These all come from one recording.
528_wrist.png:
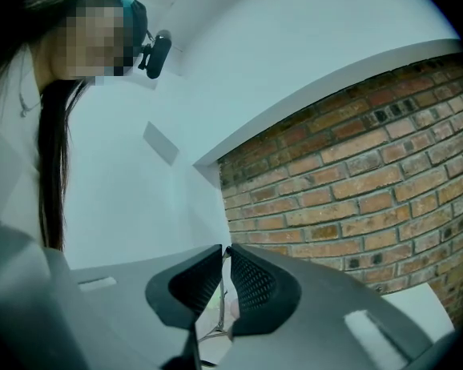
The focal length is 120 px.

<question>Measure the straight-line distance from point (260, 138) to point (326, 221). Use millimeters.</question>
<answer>I get 404 mm.</answer>
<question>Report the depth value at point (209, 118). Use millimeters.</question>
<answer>Looks like 477 mm.</answer>
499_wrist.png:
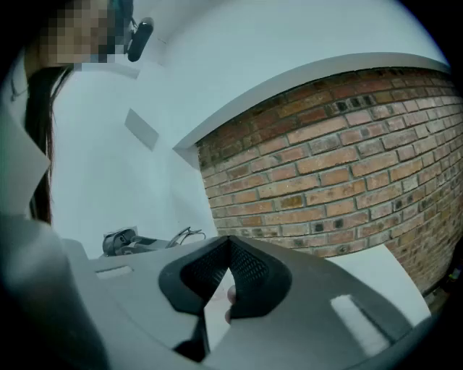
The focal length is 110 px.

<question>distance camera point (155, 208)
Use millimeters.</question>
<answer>Close to 423 mm.</answer>
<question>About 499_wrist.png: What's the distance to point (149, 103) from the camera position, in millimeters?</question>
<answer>Around 437 mm.</answer>
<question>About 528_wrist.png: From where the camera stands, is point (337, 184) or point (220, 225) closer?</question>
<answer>Point (337, 184), by the look of it.</answer>
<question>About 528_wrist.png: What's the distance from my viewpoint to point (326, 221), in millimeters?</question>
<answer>Estimated at 317 mm.</answer>
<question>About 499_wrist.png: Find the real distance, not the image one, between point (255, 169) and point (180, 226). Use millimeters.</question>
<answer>About 438 mm, straight-line.</answer>
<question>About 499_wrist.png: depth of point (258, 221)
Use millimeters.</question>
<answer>It's 460 mm away.</answer>
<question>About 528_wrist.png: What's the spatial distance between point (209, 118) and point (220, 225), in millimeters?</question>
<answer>They're about 503 mm apart.</answer>
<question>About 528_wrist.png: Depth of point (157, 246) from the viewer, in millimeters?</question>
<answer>I'd estimate 404 mm.</answer>
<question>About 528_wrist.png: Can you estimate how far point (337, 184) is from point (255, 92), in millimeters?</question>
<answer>Looks like 387 mm.</answer>
